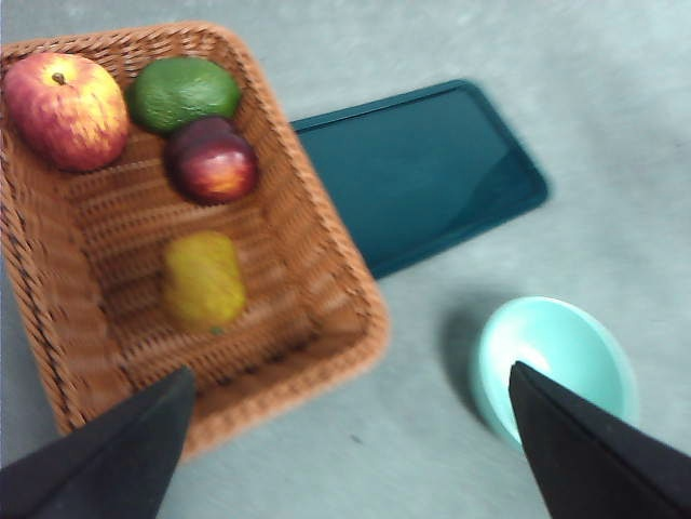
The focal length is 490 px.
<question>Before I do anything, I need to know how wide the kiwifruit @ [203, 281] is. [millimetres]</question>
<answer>48 millimetres.</answer>
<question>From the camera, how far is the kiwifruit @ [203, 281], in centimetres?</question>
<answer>30.8 centimetres.</answer>
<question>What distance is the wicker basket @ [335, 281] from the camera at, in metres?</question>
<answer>0.346 metres.</answer>
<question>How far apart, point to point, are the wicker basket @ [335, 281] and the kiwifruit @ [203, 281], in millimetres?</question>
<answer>89 millimetres.</answer>
